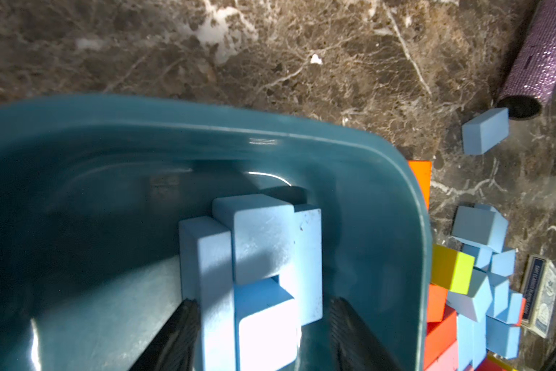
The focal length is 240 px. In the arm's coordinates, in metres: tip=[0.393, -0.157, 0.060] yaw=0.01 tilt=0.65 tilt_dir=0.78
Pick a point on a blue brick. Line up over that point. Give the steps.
Blue brick: at (267, 322)
Going straight down, the gripper lands at: (242, 288)
Offset right in the picture ≈ 0.008 m
Offset up in the picture ≈ -0.013 m
Picture right, in the arm's axes = (cos(yaw), sin(yaw)) = (cos(0.01), sin(0.01)) = (1.000, 0.010)
Picture up, in the arm's axes = (-sin(yaw), cos(yaw)) = (-0.010, 1.000)
Move = offset right × picture right + offset up × picture up = 0.008 × (1.000, 0.010) + (-0.013) × (-0.010, 1.000) = (0.008, -0.013) m
New position = tip + move = (0.393, -0.157) + (0.008, -0.013) = (0.401, -0.170) m
Distance to move = √(0.008² + (-0.013)²) = 0.015 m
Lined up to begin with (within 0.02 m)? 0.015 < 0.02, so yes
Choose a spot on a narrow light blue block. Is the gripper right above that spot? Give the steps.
Narrow light blue block: at (485, 130)
Going straight down, the gripper lands at: (242, 288)
Offset right in the picture ≈ 0.254 m
Offset up in the picture ≈ 0.079 m
Picture right, in the arm's axes = (cos(yaw), sin(yaw)) = (cos(0.01), sin(0.01)) = (1.000, 0.010)
Picture up, in the arm's axes = (-sin(yaw), cos(yaw)) = (-0.010, 1.000)
Move = offset right × picture right + offset up × picture up = 0.254 × (1.000, 0.010) + 0.079 × (-0.010, 1.000) = (0.253, 0.082) m
New position = tip + move = (0.393, -0.157) + (0.253, 0.082) = (0.646, -0.075) m
Distance to move = √(0.253² + 0.082²) = 0.266 m
Lined up (within 0.02 m)? 0.266 ≥ 0.02, so no
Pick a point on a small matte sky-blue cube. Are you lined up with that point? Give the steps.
Small matte sky-blue cube: at (480, 227)
Going straight down, the gripper lands at: (242, 288)
Offset right in the picture ≈ 0.242 m
Offset up in the picture ≈ -0.005 m, ignoring height (the point only appears above the landing spot because of the viewpoint)
Picture right, in the arm's axes = (cos(yaw), sin(yaw)) = (cos(0.01), sin(0.01)) = (1.000, 0.010)
Picture up, in the arm's axes = (-sin(yaw), cos(yaw)) = (-0.010, 1.000)
Move = offset right × picture right + offset up × picture up = 0.242 × (1.000, 0.010) + (-0.005) × (-0.010, 1.000) = (0.242, -0.003) m
New position = tip + move = (0.393, -0.157) + (0.242, -0.003) = (0.635, -0.160) m
Distance to move = √(0.242² + (-0.003)²) = 0.242 m
Lined up (within 0.02 m)? 0.242 ≥ 0.02, so no
